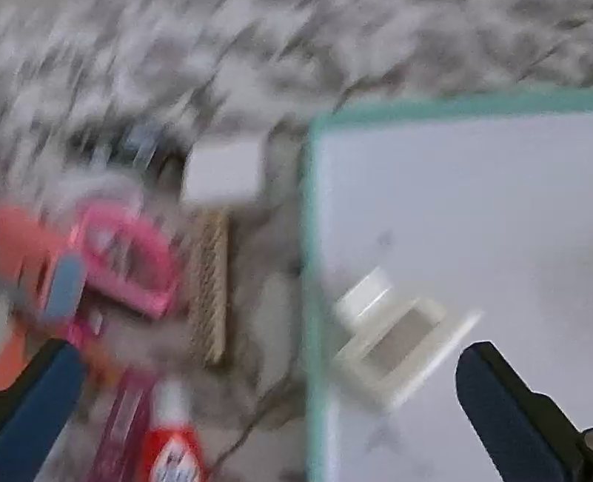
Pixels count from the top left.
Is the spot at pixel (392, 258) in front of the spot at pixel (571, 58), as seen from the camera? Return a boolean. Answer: True
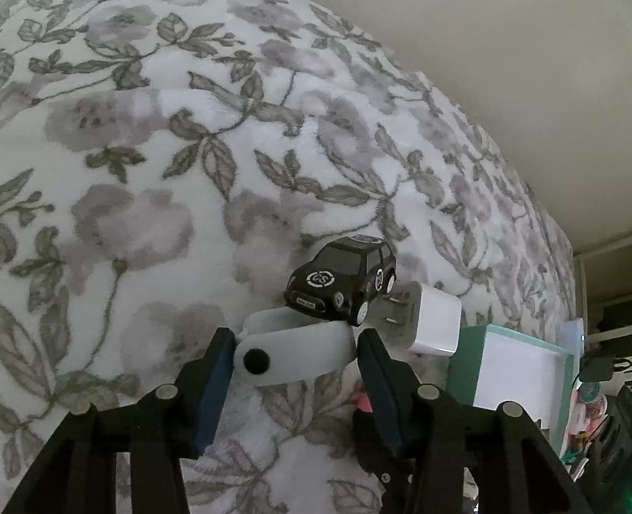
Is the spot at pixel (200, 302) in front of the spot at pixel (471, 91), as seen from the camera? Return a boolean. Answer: True
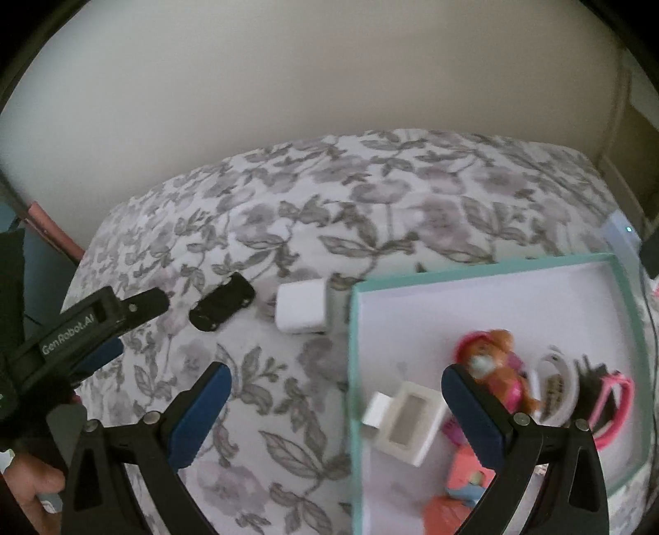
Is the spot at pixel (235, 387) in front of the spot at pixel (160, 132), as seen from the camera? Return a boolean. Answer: True
